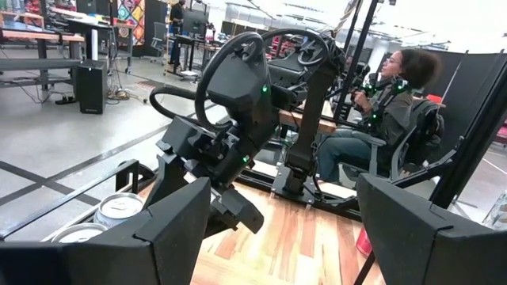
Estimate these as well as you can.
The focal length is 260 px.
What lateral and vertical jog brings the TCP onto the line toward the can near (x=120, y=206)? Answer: Shift it 189 mm left and 137 mm down.
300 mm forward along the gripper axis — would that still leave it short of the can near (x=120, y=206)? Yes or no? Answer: no
